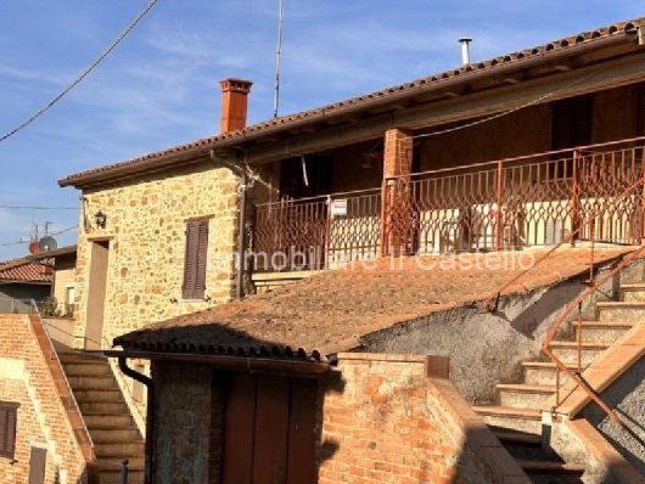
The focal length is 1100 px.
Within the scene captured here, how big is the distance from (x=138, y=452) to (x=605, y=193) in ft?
32.9

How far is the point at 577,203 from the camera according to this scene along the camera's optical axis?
11.9 m

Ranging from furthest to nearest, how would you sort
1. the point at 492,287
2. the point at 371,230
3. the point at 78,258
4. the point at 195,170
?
the point at 78,258 > the point at 195,170 > the point at 371,230 > the point at 492,287

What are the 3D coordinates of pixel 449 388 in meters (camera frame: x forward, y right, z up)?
(7.45, 0.87, -1.00)

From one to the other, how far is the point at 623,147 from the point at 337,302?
4.50m

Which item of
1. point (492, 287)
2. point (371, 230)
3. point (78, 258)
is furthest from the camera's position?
point (78, 258)

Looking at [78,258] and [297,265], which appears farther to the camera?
[78,258]

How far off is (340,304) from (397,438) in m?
3.42

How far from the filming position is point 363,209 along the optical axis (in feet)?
57.3

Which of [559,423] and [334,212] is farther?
[334,212]

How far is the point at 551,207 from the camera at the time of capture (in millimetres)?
12714

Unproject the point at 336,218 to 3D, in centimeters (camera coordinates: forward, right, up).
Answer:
(1636, 21, 35)

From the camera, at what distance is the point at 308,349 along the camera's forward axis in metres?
8.64

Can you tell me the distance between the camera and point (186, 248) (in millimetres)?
18874

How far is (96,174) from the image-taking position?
21.4 m

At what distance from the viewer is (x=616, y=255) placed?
10.7 metres

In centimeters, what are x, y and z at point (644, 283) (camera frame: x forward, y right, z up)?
(1052, 311, -40)

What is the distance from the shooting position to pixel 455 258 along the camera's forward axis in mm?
13082

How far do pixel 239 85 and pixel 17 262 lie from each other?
17.9m

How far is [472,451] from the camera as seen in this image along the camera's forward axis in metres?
6.94

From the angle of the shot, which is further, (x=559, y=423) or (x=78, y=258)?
(x=78, y=258)

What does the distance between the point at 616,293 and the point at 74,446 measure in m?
10.5

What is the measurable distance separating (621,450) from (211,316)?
16.6 feet
